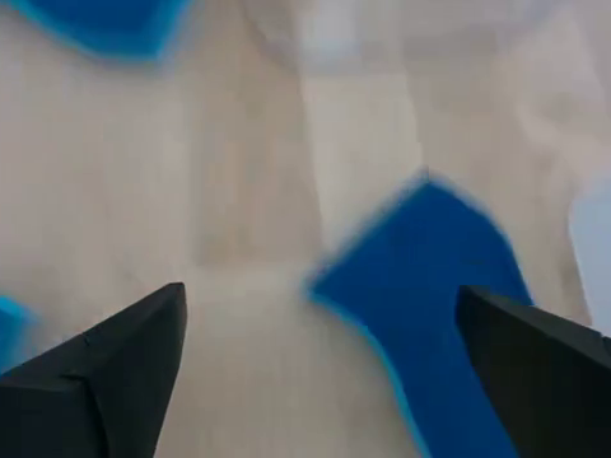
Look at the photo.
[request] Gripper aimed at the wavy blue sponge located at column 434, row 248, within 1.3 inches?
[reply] no
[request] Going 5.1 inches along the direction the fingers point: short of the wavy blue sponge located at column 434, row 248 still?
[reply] no
